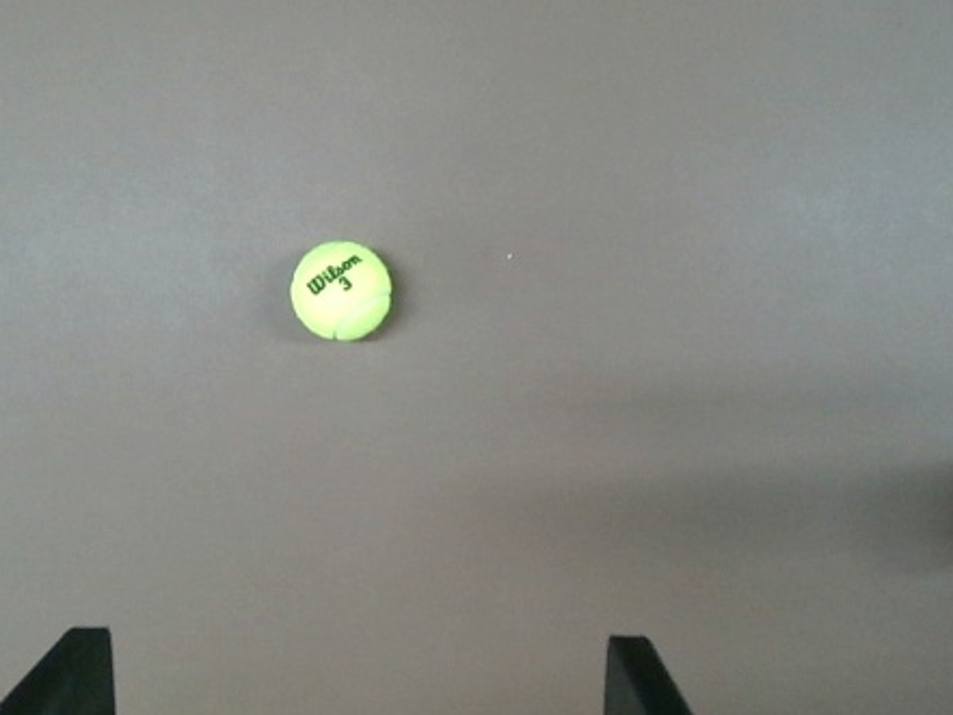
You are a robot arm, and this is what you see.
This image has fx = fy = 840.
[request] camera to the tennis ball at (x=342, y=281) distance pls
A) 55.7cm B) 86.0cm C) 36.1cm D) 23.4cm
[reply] A) 55.7cm
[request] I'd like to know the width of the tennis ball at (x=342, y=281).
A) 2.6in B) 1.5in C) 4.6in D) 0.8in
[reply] A) 2.6in
